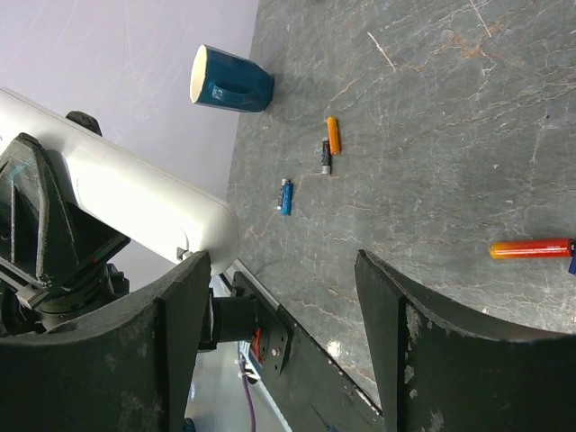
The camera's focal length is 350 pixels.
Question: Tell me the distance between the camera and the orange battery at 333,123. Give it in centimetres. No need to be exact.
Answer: 39 cm

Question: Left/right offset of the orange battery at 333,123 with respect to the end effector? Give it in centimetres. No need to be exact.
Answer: right 6 cm

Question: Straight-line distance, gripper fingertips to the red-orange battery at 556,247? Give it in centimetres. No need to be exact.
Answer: 16 cm

